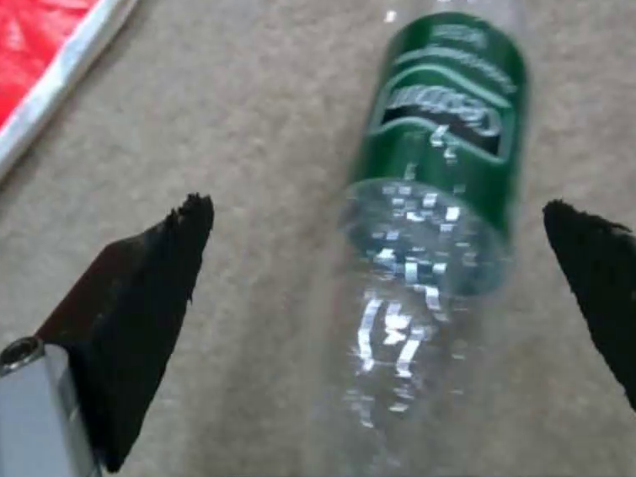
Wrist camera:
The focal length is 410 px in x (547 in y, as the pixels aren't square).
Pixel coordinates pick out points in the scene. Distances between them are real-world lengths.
The distance of the spot at pixel column 123, row 109 from the spot at pixel column 393, row 196 is about 0.145 m.
The Euclidean distance from the spot at pixel column 474, row 248 to the spot at pixel column 275, row 303 measures 0.080 m.
From the viewpoint, the spot at pixel column 123, row 109 is farther than the spot at pixel column 393, row 196 by approximately 0.080 m.
The straight-line distance between the spot at pixel column 243, row 265 and the spot at pixel column 496, row 244 is 0.099 m.
The estimated depth of the spot at pixel column 496, row 244 from the camera is 0.119 m.
